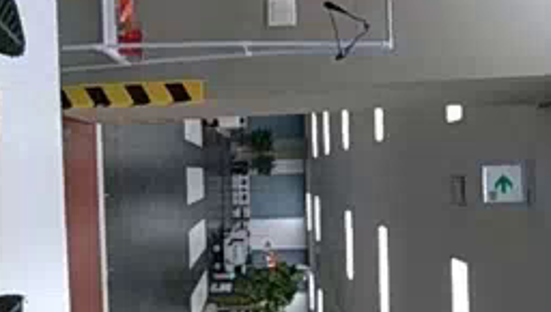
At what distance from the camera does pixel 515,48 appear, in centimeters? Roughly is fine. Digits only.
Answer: 213
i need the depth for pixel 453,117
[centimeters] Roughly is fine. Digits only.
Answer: 421
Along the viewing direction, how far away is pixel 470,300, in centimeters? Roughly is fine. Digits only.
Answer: 395
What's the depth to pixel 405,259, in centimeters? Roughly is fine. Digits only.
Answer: 563
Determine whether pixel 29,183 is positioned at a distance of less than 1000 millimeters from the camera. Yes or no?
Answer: Yes
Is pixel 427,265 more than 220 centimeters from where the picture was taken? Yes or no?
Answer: Yes
